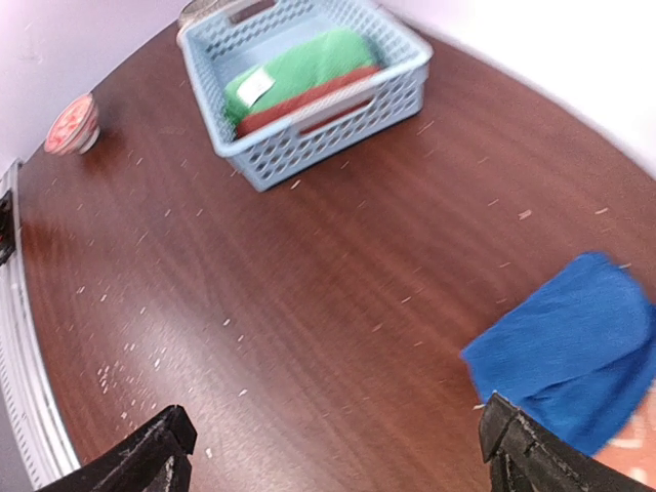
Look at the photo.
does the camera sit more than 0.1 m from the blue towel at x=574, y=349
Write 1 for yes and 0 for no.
1

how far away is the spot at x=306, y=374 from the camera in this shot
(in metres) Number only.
0.273

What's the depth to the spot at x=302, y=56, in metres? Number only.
0.335

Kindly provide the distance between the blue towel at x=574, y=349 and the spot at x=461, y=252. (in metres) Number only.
0.127

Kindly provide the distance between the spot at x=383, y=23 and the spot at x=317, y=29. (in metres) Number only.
0.171

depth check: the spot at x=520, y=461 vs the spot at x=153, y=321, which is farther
spot at x=153, y=321

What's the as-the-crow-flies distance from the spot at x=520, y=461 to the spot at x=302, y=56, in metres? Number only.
0.378

